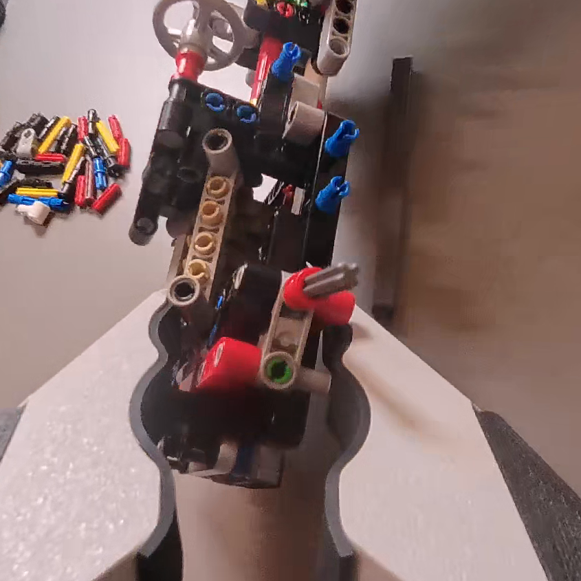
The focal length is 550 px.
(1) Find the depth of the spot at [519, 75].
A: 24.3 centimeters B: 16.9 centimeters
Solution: A: 24.3 centimeters
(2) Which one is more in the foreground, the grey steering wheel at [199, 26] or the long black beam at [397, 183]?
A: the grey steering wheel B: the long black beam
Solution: A: the grey steering wheel
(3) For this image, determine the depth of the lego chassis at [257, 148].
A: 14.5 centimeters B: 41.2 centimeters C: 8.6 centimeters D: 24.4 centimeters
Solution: A: 14.5 centimeters
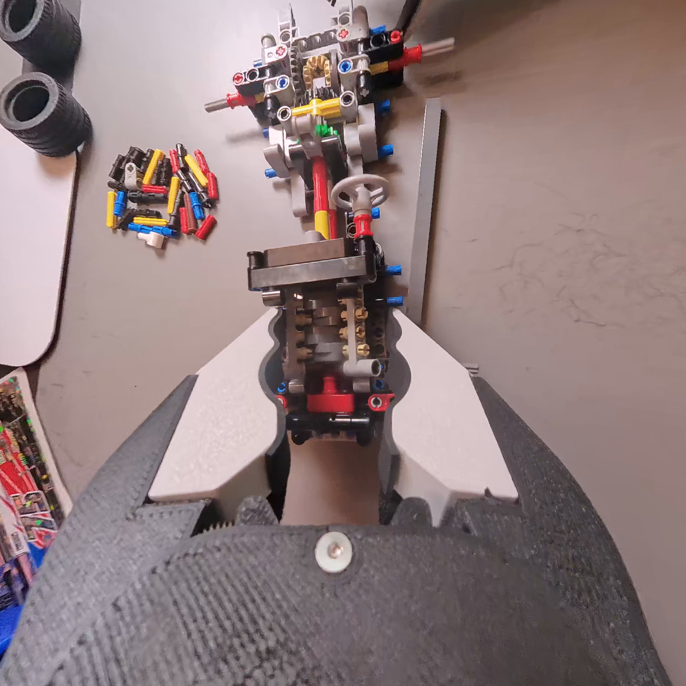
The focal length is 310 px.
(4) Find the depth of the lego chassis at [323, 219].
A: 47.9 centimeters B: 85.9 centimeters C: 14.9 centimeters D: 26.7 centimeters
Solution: C: 14.9 centimeters
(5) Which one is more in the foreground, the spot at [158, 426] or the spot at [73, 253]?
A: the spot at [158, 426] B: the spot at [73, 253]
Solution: A: the spot at [158, 426]
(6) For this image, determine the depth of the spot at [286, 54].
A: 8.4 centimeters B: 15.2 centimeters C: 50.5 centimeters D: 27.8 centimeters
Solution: B: 15.2 centimeters
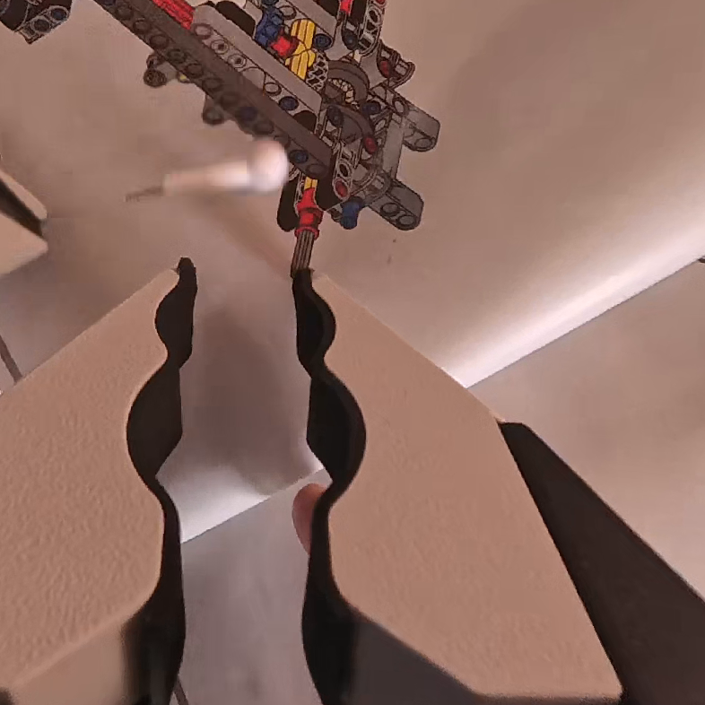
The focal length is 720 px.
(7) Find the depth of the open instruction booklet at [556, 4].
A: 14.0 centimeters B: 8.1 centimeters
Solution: A: 14.0 centimeters
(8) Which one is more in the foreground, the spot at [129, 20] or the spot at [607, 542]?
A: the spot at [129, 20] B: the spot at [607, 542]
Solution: B: the spot at [607, 542]
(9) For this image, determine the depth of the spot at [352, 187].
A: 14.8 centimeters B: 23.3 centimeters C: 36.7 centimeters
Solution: A: 14.8 centimeters
